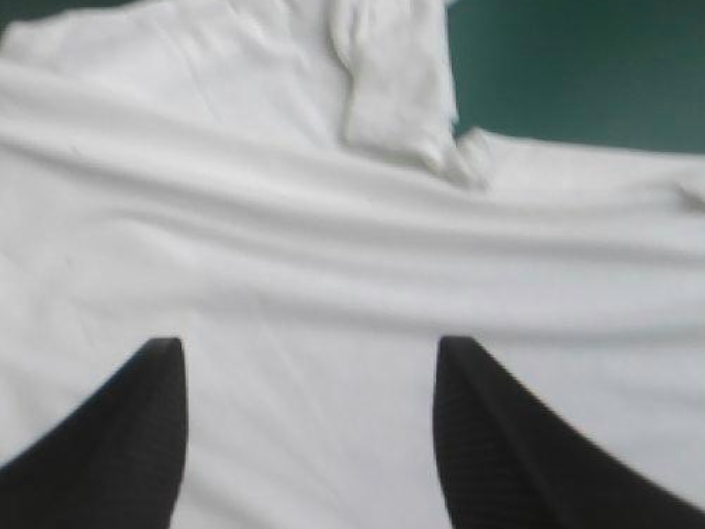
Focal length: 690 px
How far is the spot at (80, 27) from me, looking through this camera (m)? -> 0.401 m
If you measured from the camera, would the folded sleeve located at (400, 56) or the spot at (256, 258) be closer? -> The spot at (256, 258)
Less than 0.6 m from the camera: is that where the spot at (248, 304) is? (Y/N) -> Y
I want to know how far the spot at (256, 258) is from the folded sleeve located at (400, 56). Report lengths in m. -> 0.166 m
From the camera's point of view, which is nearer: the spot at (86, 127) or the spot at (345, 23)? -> The spot at (86, 127)
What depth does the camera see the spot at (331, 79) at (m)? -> 0.426 m
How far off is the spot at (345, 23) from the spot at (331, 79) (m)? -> 0.044 m
